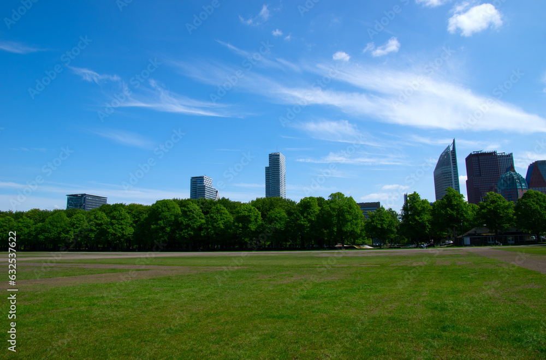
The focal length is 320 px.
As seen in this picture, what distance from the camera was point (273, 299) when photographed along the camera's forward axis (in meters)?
12.0

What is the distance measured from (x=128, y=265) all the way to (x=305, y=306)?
26039 mm

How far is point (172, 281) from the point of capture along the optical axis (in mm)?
17781

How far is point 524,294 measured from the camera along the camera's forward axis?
39.1ft

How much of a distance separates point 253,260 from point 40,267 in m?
20.7

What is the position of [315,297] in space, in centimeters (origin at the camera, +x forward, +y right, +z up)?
(1223, 164, -452)

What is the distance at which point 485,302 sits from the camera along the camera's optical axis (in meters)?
10.8

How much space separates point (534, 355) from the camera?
6.30 m

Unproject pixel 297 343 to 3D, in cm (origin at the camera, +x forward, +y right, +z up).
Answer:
(716, 56, -369)

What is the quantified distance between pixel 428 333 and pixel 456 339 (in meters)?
0.61

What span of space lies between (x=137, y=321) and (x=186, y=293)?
449 centimetres

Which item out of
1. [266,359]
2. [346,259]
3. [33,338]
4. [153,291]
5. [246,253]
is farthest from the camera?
[246,253]

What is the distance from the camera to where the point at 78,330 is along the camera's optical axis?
8516 millimetres

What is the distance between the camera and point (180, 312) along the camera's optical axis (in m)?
10.3

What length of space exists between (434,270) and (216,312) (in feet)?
53.9

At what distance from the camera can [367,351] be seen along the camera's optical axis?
667 cm

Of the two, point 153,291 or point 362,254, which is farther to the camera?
point 362,254

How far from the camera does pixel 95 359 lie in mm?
6547

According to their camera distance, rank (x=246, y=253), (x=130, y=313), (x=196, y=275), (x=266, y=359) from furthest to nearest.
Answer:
(x=246, y=253), (x=196, y=275), (x=130, y=313), (x=266, y=359)

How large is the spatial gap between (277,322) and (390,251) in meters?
55.6

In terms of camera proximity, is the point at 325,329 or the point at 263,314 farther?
the point at 263,314

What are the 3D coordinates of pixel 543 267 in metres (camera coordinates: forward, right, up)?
(21.28, 18.06, -5.81)

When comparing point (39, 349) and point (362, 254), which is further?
point (362, 254)
